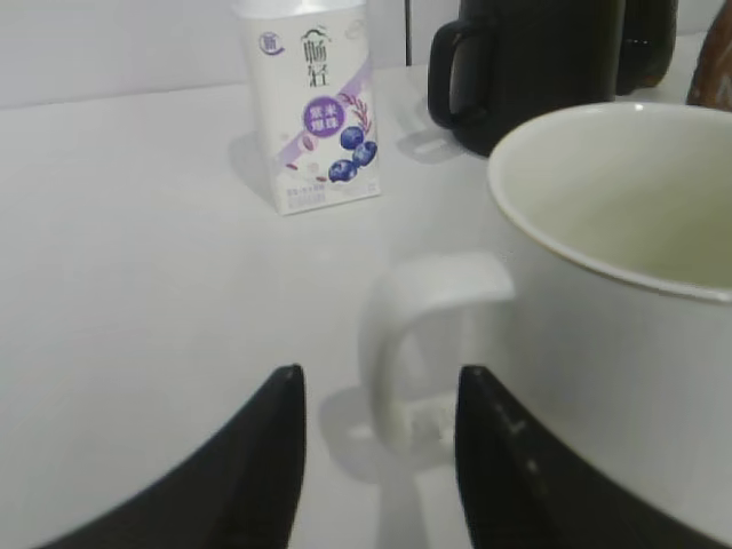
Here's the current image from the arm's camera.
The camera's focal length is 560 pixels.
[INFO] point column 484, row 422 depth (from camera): 0.093m
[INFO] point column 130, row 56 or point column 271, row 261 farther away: point column 130, row 56
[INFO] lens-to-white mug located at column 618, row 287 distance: 0.101m
